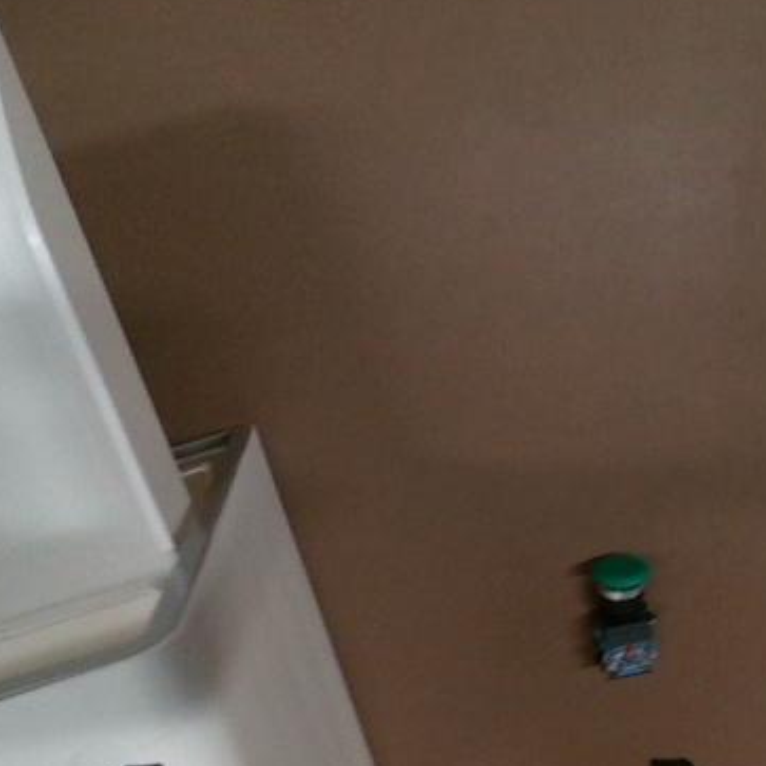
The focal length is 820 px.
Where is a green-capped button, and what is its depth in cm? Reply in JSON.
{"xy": [619, 570], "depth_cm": 53.4}
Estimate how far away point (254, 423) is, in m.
0.49
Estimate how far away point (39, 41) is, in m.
0.42
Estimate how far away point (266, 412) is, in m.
0.49
